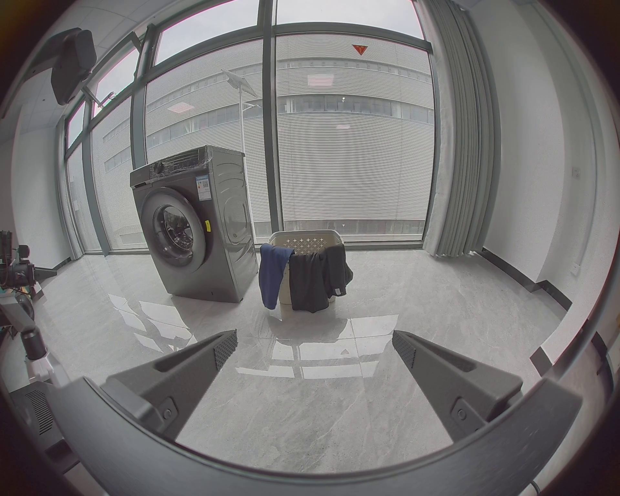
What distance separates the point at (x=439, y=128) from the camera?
106.6 centimetres
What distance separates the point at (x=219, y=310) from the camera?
85.7 centimetres
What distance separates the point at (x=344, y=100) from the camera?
107.8 centimetres
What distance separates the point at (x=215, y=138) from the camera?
117.6 centimetres
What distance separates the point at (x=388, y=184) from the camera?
136.5 centimetres
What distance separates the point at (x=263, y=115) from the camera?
101.5 centimetres
